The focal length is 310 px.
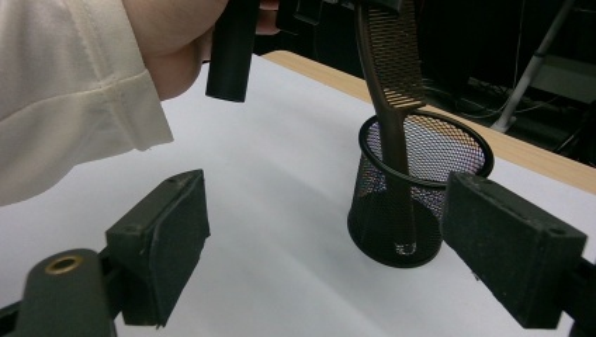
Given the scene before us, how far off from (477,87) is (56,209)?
2071 mm

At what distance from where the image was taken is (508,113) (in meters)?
1.452

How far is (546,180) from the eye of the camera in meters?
0.328

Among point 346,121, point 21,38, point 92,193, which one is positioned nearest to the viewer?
point 21,38

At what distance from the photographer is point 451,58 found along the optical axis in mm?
1548

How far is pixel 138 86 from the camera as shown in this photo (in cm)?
13.7

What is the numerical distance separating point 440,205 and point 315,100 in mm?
292

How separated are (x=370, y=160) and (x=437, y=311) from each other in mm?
124

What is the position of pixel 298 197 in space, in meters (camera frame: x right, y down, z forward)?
(0.001, 0.029, 0.305)

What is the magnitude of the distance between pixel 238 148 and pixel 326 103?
15.7 centimetres

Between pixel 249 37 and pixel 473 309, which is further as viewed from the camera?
pixel 473 309

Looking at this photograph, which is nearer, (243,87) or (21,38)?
(21,38)

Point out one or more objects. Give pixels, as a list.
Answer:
- black mesh cup (450, 143)
- comb (390, 63)

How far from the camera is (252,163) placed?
1.127ft

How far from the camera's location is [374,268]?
0.247 meters

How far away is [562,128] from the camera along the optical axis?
156.4cm

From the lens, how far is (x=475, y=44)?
137.8 cm

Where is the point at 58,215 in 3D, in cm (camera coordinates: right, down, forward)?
(-22.3, 4.4, 28.3)
